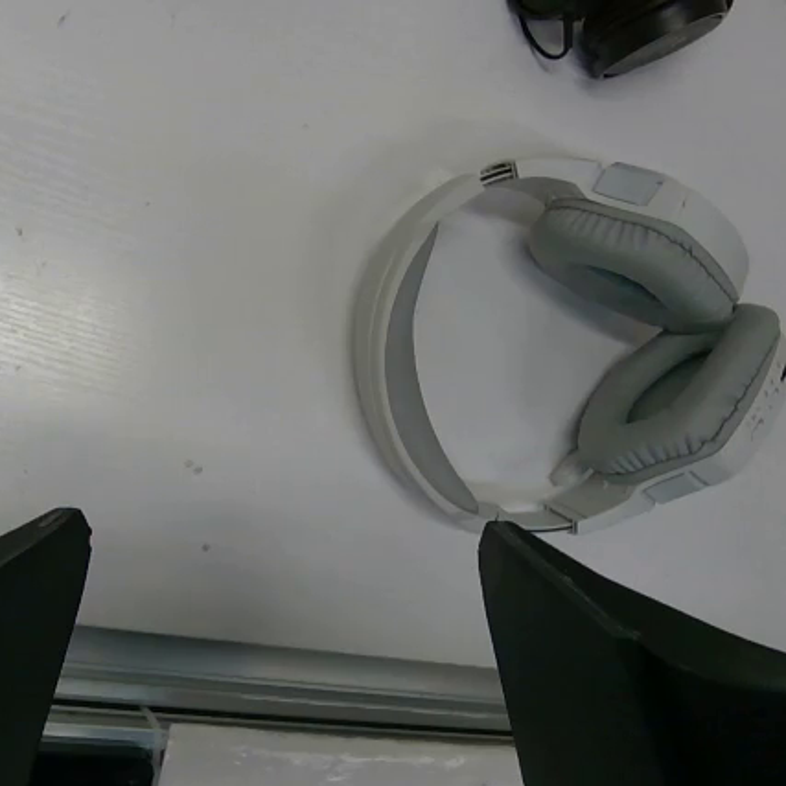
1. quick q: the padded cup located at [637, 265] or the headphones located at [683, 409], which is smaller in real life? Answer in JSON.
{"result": "padded cup"}
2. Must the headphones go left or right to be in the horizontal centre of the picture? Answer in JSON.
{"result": "left"}
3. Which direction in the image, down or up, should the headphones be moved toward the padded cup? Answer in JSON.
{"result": "up"}
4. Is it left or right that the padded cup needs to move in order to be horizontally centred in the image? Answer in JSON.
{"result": "left"}
